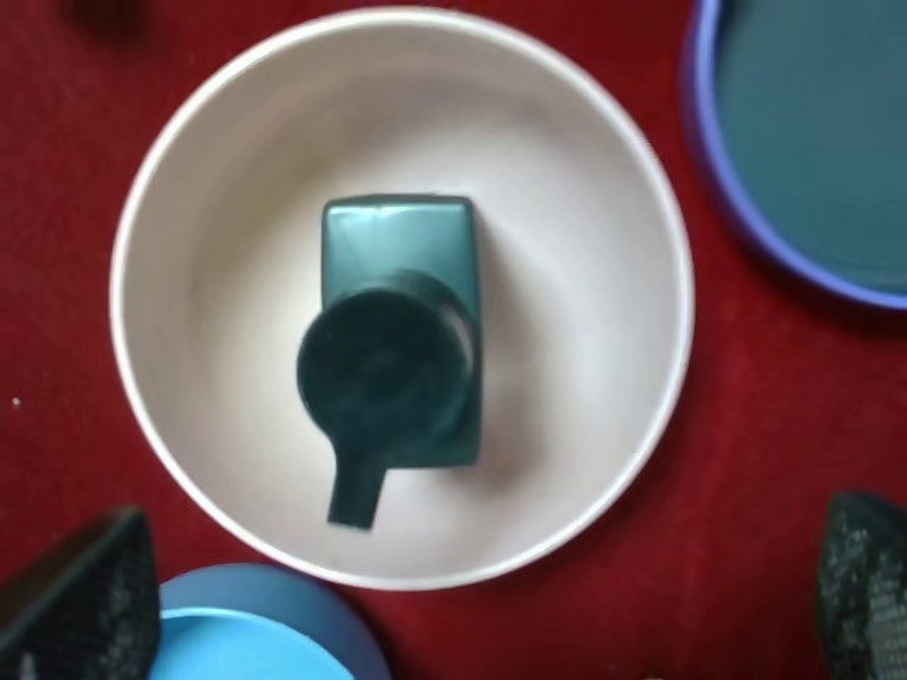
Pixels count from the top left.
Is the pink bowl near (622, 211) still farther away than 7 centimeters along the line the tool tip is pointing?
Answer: Yes.
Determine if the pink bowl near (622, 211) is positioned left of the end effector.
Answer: No.
